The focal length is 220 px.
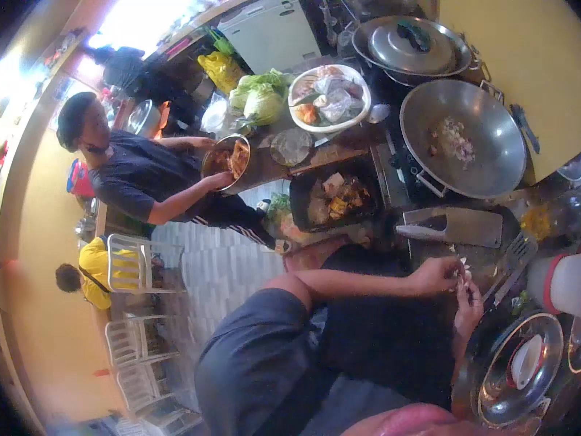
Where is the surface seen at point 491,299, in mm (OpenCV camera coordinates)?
(470, 192, 338)

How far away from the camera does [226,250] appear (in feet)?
5.631

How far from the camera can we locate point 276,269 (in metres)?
1.538

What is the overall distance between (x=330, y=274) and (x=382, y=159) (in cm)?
51.4

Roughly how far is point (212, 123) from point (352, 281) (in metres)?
0.885

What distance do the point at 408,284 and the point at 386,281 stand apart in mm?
44

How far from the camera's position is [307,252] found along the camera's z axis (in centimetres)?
152.5

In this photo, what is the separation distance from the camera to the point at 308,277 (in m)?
0.398

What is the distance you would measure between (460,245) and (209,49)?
253.0 cm

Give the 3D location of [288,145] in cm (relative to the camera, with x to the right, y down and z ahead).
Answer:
(-1.2, -29.6, 87.6)

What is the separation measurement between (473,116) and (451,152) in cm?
15.8

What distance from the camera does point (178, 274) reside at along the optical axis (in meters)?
1.888

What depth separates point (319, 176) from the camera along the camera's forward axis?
3.815 ft

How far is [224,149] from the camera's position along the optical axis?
37.33 inches

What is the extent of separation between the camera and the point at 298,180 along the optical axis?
1192 mm

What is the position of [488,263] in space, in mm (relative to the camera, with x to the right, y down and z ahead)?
(473, 109, 370)

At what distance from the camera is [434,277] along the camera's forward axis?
340 mm

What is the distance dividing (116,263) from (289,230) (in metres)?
1.255
